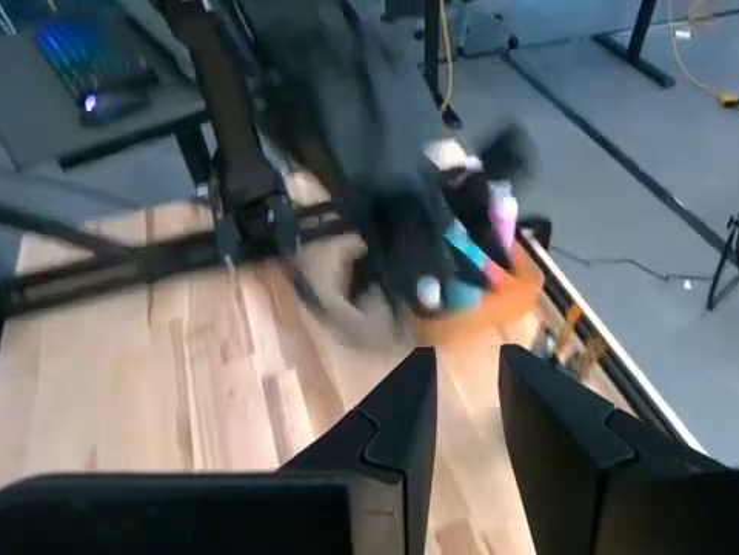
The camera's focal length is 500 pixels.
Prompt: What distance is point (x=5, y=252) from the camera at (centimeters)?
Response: 83.8 centimeters.

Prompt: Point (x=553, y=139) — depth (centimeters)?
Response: 244.2 centimeters.

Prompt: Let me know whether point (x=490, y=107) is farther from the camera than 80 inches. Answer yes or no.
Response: Yes.

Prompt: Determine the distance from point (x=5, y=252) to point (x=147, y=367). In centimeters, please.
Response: 36.1 centimeters.

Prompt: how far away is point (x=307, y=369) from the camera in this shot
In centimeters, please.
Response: 65.0 centimeters.

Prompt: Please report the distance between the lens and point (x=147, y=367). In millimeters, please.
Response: 673 millimeters.

